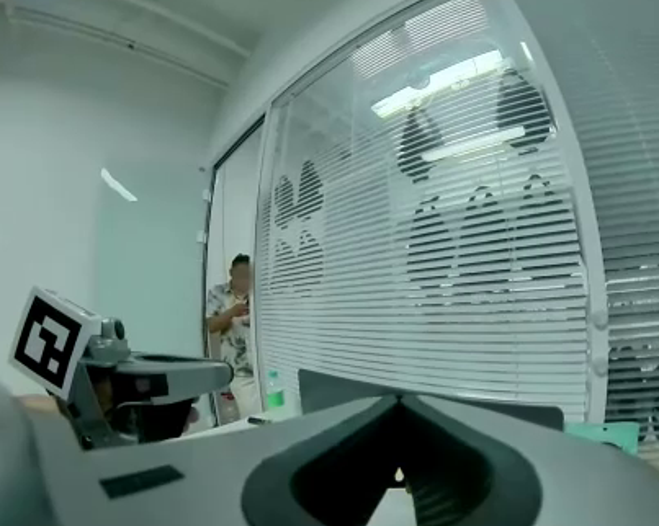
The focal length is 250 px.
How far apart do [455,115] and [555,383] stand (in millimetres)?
721

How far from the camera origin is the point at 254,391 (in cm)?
141.9

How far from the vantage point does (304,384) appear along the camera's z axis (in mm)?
804

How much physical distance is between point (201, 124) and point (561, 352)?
2732 mm

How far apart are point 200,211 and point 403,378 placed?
74.10 inches

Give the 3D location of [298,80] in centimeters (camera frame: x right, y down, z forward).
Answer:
(-20.9, -93.1, 115.8)

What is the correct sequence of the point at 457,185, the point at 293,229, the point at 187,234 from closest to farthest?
the point at 457,185, the point at 293,229, the point at 187,234

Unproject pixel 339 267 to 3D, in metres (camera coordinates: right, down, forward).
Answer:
(0.031, 0.014, 0.834)

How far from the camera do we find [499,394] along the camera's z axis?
417mm

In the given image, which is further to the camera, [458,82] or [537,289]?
[458,82]

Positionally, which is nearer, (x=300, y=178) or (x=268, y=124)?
(x=300, y=178)

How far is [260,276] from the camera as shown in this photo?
3.848 feet

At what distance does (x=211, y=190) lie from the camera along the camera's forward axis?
194.8cm

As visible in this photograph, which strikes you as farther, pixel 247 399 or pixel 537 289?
pixel 247 399

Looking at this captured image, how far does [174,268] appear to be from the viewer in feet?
5.766

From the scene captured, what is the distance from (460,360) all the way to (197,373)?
0.531 meters

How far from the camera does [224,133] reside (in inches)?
70.43

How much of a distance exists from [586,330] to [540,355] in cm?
10.9

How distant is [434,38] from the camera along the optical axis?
62.3cm

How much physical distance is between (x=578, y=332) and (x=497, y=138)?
49.4 centimetres

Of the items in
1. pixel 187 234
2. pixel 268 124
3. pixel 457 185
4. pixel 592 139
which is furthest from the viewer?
pixel 187 234

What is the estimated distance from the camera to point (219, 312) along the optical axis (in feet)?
5.513

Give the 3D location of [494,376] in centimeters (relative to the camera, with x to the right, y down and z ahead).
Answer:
(35.3, 26.0, 43.5)
